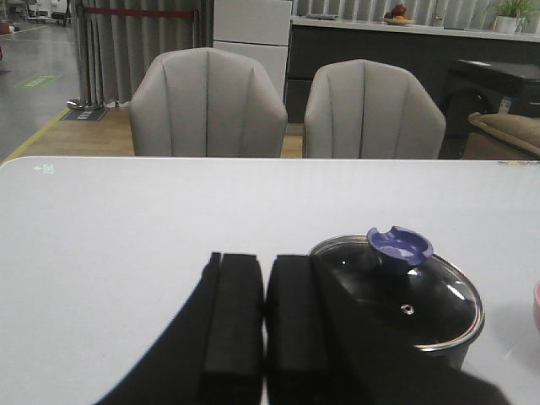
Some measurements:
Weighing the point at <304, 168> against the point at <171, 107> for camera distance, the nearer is the point at <304, 168>.
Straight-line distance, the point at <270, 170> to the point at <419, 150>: sixty centimetres.
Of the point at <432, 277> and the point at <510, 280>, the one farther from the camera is the point at <510, 280>.
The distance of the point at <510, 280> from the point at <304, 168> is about forty-five centimetres.
